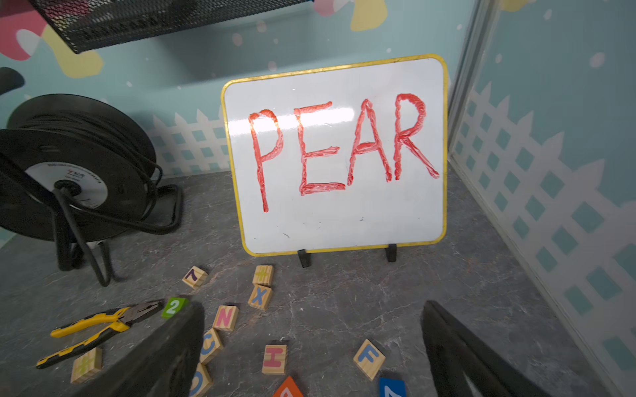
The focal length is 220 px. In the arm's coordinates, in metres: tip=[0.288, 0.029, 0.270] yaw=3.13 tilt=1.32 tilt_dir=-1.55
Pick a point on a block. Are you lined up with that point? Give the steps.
Block: pixel (369, 359)
Spot straight below the gripper: below the picture
Error right in the picture: about 0.038 m
Error up in the picture: about 0.046 m
Picture right, in the arm's axes = (cos(yaw), sin(yaw)) = (cos(3.13), sin(3.13)) = (-1.000, 0.012)
Picture up, in the arm's axes = (-sin(yaw), cos(yaw)) = (-0.012, -1.000)
Move = error right * picture right + error up * picture up = 0.038 * (-1.000, 0.012) + 0.046 * (-0.012, -1.000) = (-0.039, -0.046) m
Target = tip + move = (0.288, 0.029) + (-0.039, -0.046) = (0.249, -0.017) m
Distance to move = sqrt((-0.039)^2 + (-0.046)^2) = 0.060 m
Lined up (within 0.02 m)? 0.060 >= 0.02, so no
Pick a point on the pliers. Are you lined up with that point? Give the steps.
Pliers: pixel (122, 317)
Spot straight below the gripper: below the picture
Error right in the picture: about -0.354 m
Error up in the picture: about 0.109 m
Picture right, in the arm's axes = (cos(yaw), sin(yaw)) = (cos(3.13), sin(3.13)) = (-1.000, 0.012)
Picture up, in the arm's axes = (-sin(yaw), cos(yaw)) = (-0.012, -1.000)
Move = error right * picture right + error up * picture up = -0.354 * (-1.000, 0.012) + 0.109 * (-0.012, -1.000) = (0.353, -0.113) m
Target = tip + move = (0.288, 0.029) + (0.353, -0.113) = (0.641, -0.084) m
Distance to move = sqrt(0.353^2 + (-0.113)^2) = 0.371 m
Lined up (within 0.02 m)? 0.371 >= 0.02, so no
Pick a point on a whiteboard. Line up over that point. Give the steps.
Whiteboard: pixel (312, 208)
Spot straight below the gripper: below the picture
Error right in the picture: about -0.027 m
Error up in the picture: about 0.234 m
Picture right, in the arm's axes = (cos(yaw), sin(yaw)) = (cos(3.13), sin(3.13)) = (-1.000, 0.012)
Picture up, in the arm's axes = (-sin(yaw), cos(yaw)) = (-0.012, -1.000)
Move = error right * picture right + error up * picture up = -0.027 * (-1.000, 0.012) + 0.234 * (-0.012, -1.000) = (0.024, -0.234) m
Target = tip + move = (0.288, 0.029) + (0.024, -0.234) = (0.312, -0.205) m
Distance to move = sqrt(0.024^2 + (-0.234)^2) = 0.235 m
Already lined up (within 0.02 m)? 0.235 >= 0.02, so no
